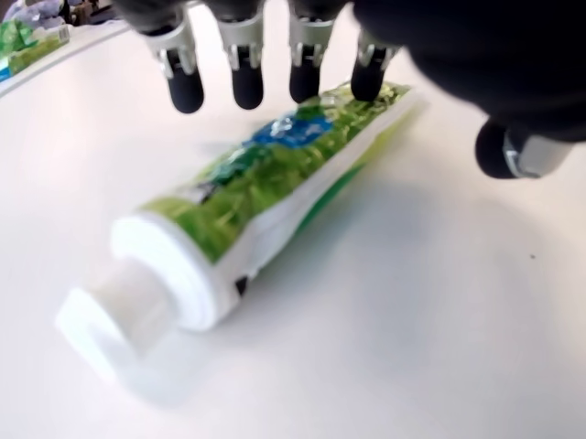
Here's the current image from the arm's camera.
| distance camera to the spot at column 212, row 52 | 10.1 in |
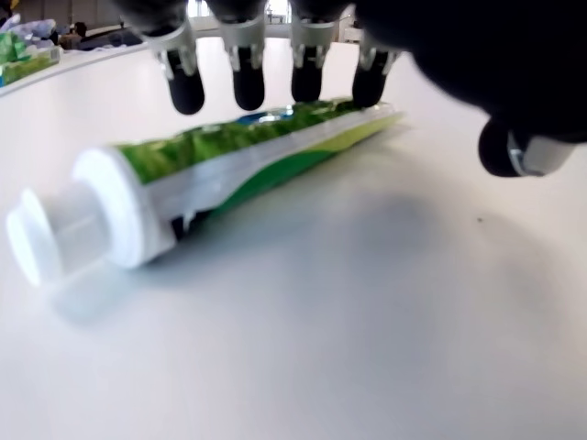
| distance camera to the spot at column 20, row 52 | 17.7 in |
